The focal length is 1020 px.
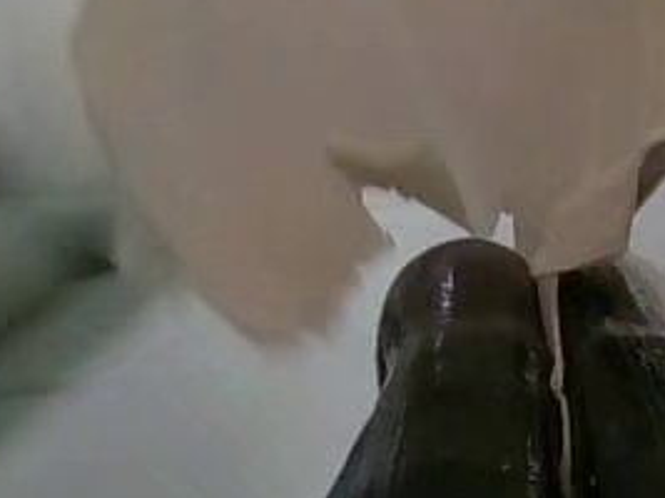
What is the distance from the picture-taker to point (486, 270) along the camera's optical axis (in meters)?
0.09

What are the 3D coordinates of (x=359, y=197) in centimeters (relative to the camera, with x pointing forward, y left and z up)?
(12.8, -0.3, 0.6)

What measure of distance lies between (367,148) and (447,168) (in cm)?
1.2

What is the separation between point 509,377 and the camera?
0.07 m

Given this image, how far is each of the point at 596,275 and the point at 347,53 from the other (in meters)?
0.05

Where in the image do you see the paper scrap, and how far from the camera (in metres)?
[399, 61], 0.123 metres

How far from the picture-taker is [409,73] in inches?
4.80

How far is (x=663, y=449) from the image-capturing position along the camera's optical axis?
6.5 centimetres

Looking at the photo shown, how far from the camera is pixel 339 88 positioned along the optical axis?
127 mm

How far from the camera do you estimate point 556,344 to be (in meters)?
0.08

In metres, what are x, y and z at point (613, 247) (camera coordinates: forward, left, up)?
(0.092, -0.026, 0.000)

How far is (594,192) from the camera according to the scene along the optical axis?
9.7cm

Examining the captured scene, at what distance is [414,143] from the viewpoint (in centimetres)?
12.0
